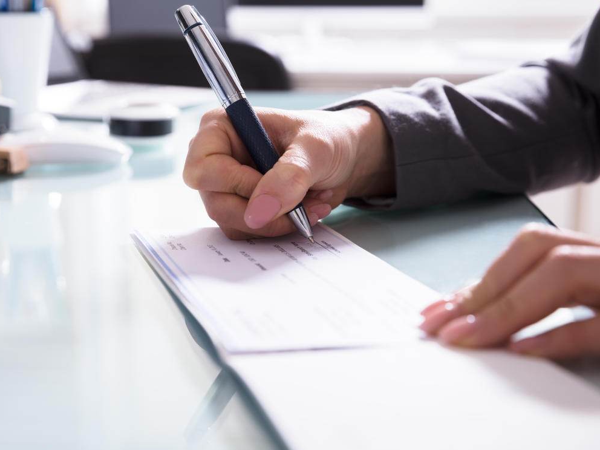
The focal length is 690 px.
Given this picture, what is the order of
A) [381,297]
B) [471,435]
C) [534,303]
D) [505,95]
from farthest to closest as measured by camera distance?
[505,95] → [381,297] → [534,303] → [471,435]

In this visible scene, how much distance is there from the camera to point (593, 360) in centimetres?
31

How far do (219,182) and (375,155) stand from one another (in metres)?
0.14

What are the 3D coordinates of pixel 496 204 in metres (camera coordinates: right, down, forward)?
(0.16, -0.02, 0.58)

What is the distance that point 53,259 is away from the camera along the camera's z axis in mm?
448

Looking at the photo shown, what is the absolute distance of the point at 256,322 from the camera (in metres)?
0.33

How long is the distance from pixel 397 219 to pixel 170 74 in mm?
1262

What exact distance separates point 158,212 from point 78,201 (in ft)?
0.27

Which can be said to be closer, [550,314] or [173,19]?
[550,314]

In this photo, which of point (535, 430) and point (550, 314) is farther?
point (550, 314)

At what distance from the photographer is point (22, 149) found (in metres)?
0.67

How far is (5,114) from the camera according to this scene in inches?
31.5

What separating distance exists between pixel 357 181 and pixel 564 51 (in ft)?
1.04

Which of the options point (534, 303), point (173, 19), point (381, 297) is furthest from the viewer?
point (173, 19)

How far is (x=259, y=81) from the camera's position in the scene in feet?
4.89

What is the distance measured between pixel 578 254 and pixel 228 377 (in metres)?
0.16

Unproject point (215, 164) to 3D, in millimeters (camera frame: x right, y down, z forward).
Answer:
(-57, -41, 469)

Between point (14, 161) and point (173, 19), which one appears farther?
point (173, 19)

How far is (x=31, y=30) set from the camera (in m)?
0.82

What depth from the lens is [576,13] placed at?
2257 millimetres

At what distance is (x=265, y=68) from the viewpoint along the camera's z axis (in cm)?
147

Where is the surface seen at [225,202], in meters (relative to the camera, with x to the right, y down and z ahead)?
(-0.05, -0.02, 0.47)

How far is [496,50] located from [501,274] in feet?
5.29
